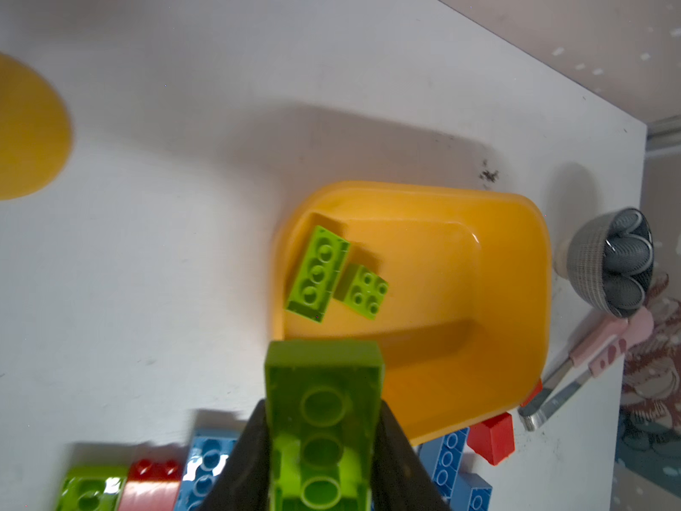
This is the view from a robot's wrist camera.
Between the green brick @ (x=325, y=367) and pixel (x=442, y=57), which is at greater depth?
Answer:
pixel (x=442, y=57)
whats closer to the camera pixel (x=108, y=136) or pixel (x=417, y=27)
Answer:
pixel (x=108, y=136)
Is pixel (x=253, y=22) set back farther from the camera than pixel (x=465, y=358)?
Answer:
no
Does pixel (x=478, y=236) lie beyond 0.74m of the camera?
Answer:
no
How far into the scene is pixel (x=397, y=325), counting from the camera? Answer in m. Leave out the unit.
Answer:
0.267
